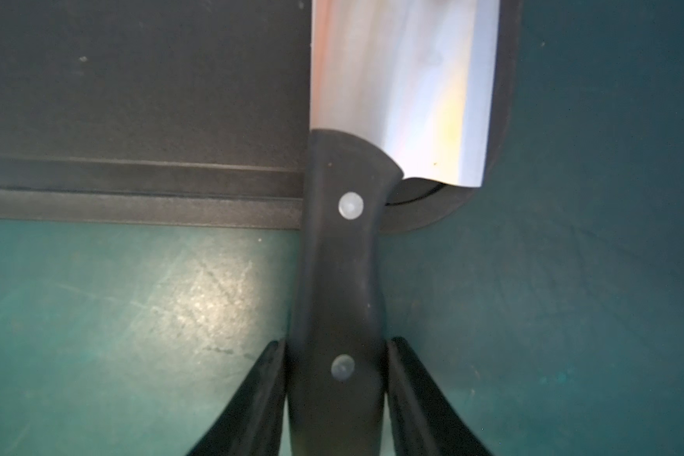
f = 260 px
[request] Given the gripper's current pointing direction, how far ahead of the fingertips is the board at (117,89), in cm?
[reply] 3.7
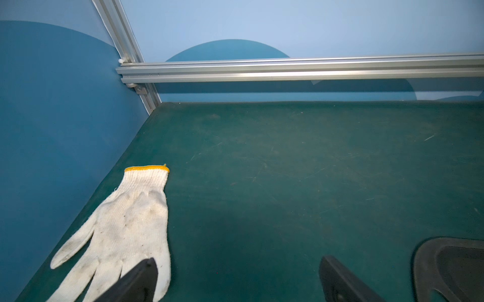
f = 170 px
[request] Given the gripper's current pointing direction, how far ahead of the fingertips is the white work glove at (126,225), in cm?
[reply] 9.6
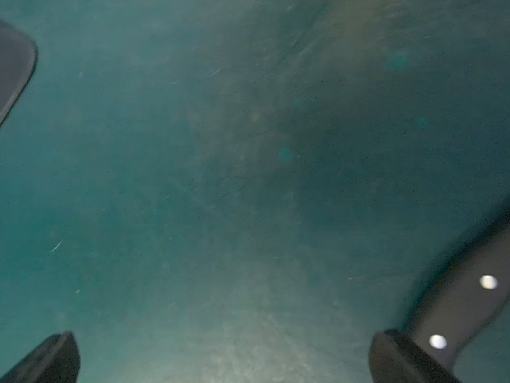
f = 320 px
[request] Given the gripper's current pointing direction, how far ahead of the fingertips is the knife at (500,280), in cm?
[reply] 9.9
